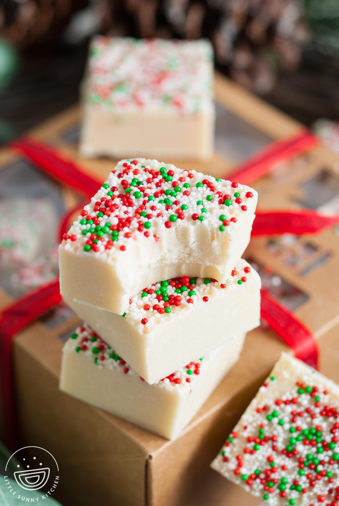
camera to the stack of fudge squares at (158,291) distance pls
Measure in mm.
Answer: 175
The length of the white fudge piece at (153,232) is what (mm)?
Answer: 39
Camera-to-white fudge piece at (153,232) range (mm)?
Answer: 166
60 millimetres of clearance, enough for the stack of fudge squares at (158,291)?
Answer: Yes.
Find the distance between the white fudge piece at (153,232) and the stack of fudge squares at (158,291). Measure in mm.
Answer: 14
